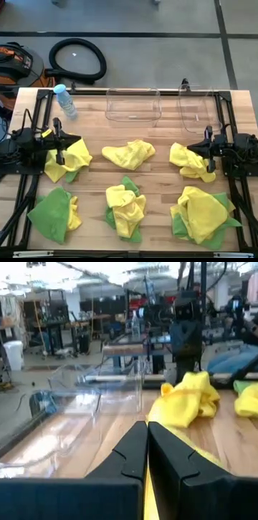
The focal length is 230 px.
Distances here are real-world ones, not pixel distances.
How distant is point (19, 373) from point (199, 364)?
504.3 cm

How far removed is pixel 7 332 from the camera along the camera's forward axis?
5118mm

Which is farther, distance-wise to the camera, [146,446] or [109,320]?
[109,320]

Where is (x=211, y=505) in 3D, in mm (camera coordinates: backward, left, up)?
(-44, -16, -22)

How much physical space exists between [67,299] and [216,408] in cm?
488.9

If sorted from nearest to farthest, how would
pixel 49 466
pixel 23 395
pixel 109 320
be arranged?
1. pixel 49 466
2. pixel 23 395
3. pixel 109 320

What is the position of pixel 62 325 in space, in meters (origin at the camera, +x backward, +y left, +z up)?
(-5.128, 1.468, 1.450)

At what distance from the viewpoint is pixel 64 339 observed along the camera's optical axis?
5.279 meters

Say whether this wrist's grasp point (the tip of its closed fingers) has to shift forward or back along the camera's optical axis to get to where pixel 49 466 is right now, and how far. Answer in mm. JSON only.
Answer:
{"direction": "forward", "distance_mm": 304}

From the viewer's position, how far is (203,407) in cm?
55.2

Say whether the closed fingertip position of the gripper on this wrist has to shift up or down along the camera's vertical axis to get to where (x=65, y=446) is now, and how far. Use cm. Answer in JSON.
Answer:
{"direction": "down", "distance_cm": 9.4}

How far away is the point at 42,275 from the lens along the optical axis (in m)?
4.673

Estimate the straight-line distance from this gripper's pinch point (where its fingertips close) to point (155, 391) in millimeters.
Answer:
660

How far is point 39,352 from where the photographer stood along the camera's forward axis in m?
5.499

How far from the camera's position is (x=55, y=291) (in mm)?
4819

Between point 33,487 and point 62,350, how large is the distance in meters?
5.684

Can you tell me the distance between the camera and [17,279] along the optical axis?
4728 millimetres

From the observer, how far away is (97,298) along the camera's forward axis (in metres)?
4.754

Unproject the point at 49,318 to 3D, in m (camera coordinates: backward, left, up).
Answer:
(-4.926, 1.702, 1.547)

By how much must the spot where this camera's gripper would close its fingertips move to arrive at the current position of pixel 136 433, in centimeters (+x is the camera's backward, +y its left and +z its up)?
(2.0, 0.7, 0.4)

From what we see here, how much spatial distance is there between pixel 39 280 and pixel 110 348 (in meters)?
3.805

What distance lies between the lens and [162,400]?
0.544m

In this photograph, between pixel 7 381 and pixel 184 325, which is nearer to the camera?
pixel 184 325

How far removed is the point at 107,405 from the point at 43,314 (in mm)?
4873

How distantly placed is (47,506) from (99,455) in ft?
1.366

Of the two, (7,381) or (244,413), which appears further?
(7,381)

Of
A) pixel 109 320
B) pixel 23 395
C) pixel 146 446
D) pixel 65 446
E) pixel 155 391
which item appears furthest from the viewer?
pixel 109 320
